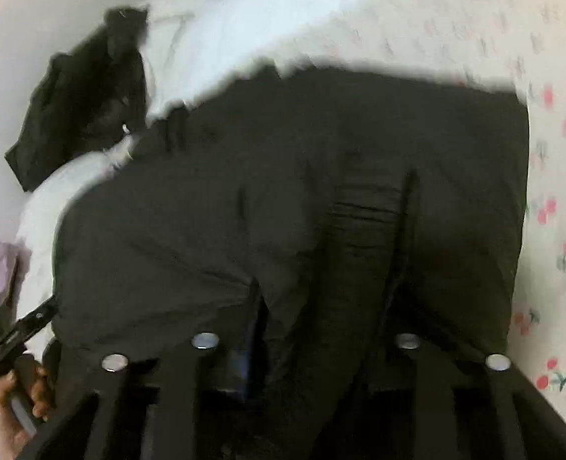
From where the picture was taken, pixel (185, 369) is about 7.3 centimeters away.
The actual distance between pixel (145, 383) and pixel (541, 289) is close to 14.6 centimeters.
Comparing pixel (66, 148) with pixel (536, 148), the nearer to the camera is pixel (536, 148).
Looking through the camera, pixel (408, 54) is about 18.8 centimeters away.
